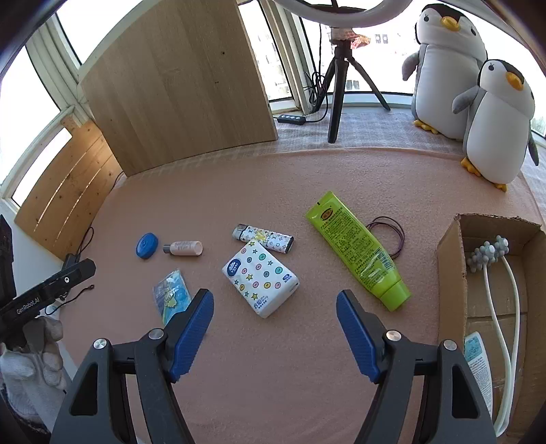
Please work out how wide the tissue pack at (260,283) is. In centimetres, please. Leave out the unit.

5.3

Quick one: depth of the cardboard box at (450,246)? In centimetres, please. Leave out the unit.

15.0

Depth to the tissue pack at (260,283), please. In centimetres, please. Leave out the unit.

21.0

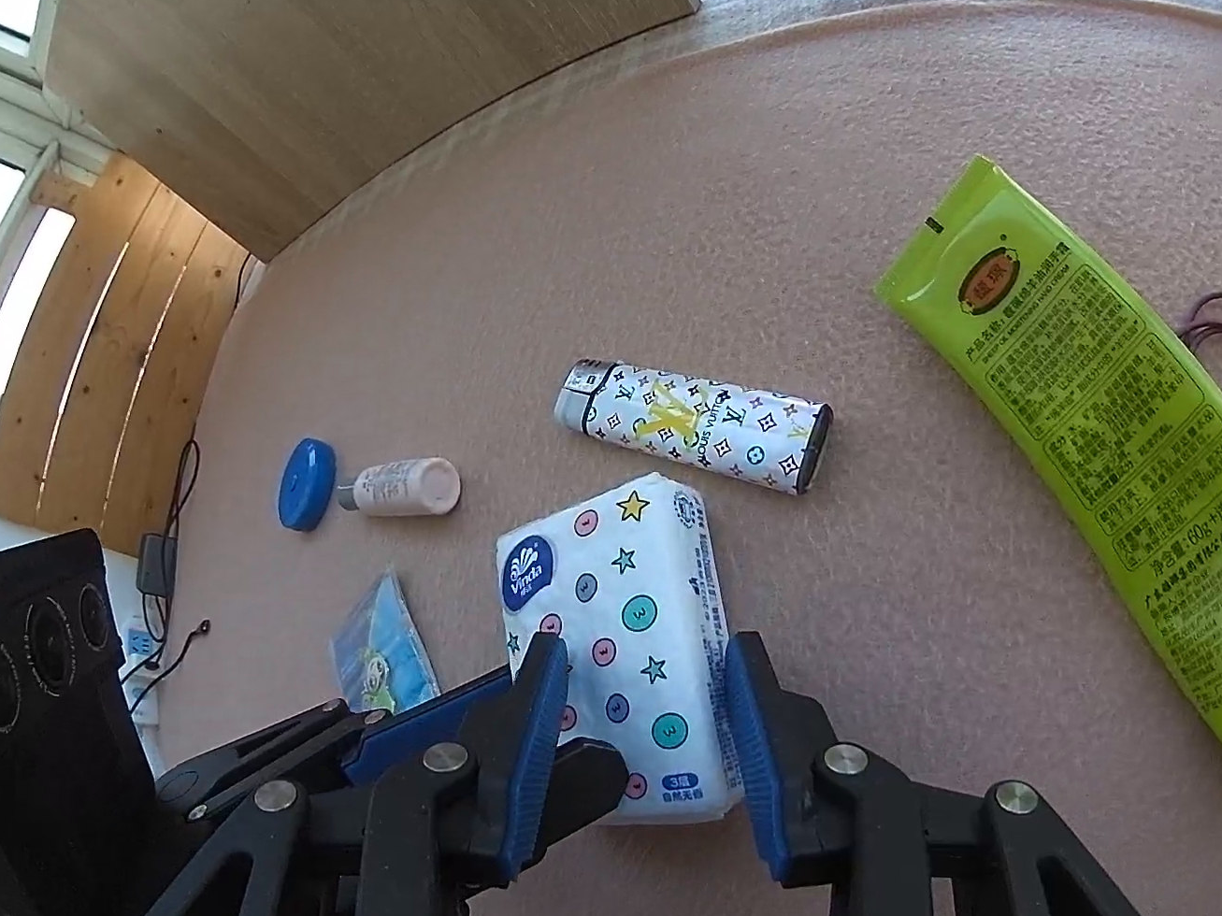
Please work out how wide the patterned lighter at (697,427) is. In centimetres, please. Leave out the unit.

2.3

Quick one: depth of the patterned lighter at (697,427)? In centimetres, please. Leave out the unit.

14.3

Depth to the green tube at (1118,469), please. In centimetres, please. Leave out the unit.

8.3

